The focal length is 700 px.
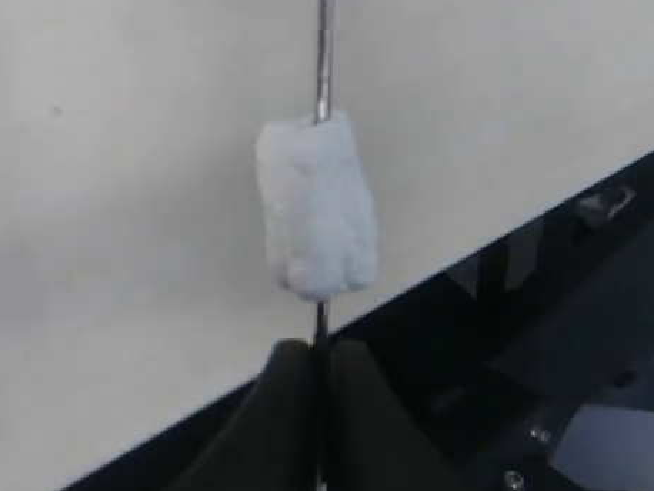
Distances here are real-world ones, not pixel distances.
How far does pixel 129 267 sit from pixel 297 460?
109 mm

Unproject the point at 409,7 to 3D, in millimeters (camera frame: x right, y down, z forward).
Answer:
(26, -74, 216)

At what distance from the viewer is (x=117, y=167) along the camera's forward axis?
168 mm

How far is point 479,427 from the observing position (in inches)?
11.82

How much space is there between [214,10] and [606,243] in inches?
12.90

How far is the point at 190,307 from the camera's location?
7.69 inches

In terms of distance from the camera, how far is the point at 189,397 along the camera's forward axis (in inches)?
8.06

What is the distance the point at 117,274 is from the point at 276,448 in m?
0.11

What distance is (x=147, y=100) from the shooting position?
0.17 meters

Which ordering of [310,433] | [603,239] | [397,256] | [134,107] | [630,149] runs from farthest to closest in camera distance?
[603,239] > [630,149] > [397,256] > [134,107] > [310,433]

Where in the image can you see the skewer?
(324, 9)

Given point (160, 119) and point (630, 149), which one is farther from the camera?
point (630, 149)

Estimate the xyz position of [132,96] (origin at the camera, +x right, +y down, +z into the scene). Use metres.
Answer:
(-0.046, -0.036, 0.165)

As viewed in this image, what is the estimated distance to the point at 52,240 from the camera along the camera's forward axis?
16.3 cm

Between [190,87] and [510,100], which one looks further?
[510,100]

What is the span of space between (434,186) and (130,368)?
12.2cm

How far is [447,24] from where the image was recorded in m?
0.23

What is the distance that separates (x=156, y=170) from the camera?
176mm
